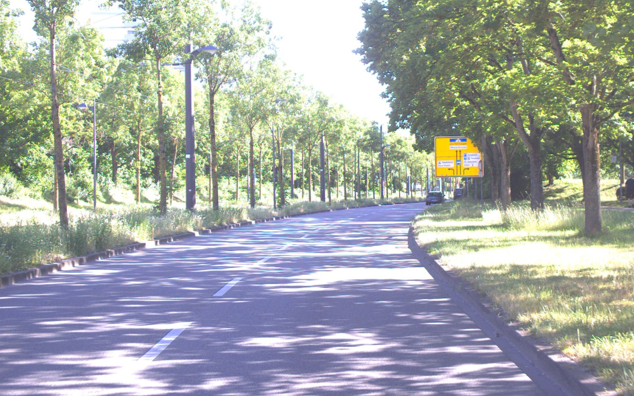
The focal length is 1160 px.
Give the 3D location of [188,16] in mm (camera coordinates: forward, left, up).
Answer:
(34090, 3776, 5318)

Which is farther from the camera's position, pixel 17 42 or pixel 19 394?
pixel 17 42

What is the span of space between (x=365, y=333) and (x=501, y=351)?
1.73 meters

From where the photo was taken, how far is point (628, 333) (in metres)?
10.3

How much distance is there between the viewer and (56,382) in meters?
8.84

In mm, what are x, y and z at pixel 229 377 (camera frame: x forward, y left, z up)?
(9107, 686, -1402)

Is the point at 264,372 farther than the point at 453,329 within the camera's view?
No

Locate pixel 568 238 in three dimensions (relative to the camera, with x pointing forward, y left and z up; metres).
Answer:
(26.09, -5.67, -0.92)

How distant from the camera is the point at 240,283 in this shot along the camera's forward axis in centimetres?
1761

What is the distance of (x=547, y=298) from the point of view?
13373 mm

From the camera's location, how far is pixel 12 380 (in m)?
8.89

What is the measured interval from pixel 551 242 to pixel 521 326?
15.1 meters

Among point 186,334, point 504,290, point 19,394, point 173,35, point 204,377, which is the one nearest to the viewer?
point 19,394

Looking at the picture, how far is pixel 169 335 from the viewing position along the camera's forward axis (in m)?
11.6

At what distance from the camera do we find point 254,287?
55.3 feet

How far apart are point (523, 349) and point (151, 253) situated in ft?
51.1

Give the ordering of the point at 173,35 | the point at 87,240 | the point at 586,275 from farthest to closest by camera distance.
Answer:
the point at 173,35, the point at 87,240, the point at 586,275

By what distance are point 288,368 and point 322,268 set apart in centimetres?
1117

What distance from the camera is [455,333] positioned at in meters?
11.6

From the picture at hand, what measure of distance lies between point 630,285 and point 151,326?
243 inches

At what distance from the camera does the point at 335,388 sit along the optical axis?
859 cm

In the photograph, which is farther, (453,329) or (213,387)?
(453,329)

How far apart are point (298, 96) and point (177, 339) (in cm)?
4405
